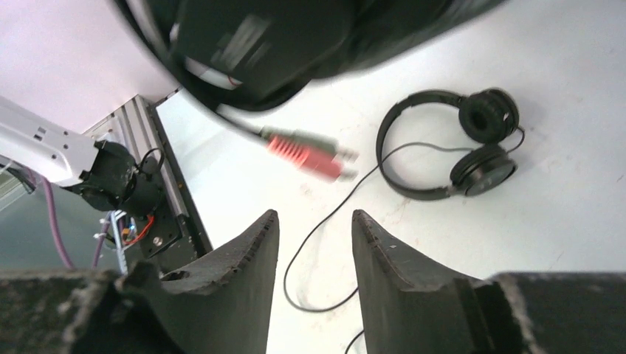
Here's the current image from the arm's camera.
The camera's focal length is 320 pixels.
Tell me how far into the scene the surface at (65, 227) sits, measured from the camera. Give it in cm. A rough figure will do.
Close to 60 cm.
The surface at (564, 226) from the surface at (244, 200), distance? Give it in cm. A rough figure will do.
Around 42 cm, point to point.
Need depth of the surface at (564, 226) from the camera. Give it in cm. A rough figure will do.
35 cm or so.
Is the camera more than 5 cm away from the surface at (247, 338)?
Yes.
